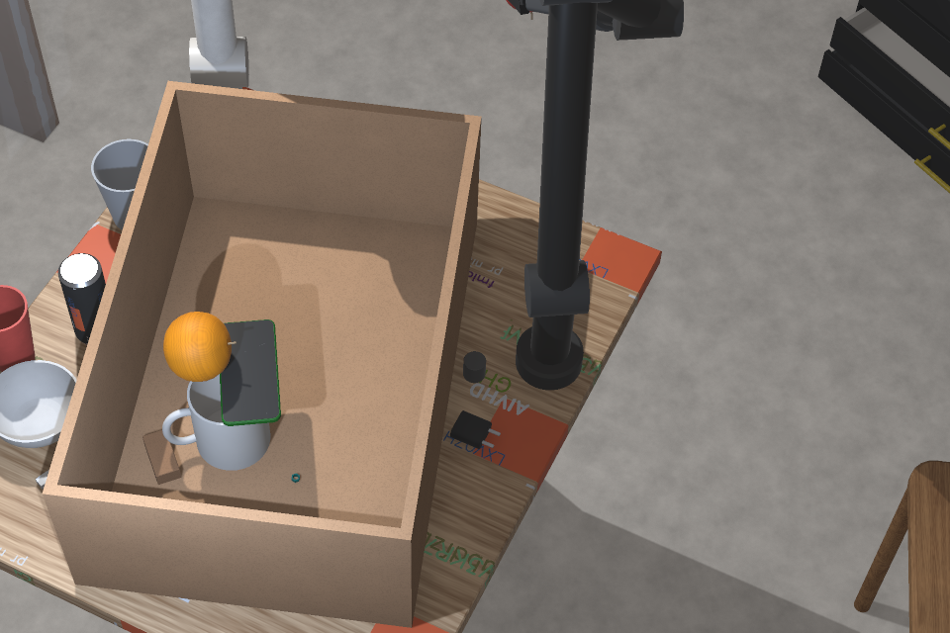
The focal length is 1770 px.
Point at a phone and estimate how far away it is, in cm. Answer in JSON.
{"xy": [250, 375], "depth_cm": 211.4}
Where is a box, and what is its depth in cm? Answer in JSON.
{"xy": [161, 457], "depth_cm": 215.5}
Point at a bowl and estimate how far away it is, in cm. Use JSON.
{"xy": [34, 403], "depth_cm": 221.8}
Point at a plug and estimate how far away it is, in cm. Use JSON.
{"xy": [472, 430], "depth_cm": 219.4}
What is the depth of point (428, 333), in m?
2.29
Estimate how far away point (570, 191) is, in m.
1.99
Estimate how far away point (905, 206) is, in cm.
356.9
